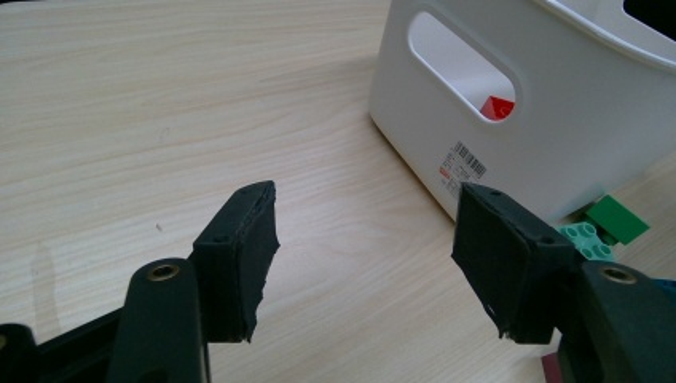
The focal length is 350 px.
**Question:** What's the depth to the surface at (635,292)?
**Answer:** 6.0cm

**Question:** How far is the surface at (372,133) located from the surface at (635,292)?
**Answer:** 24.5cm

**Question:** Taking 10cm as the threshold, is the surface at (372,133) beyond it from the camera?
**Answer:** yes

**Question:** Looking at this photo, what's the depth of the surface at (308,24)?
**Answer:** 38.6cm

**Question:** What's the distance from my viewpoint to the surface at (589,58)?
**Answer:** 13.5cm

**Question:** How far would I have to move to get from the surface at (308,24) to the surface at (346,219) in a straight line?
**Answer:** 25.6cm

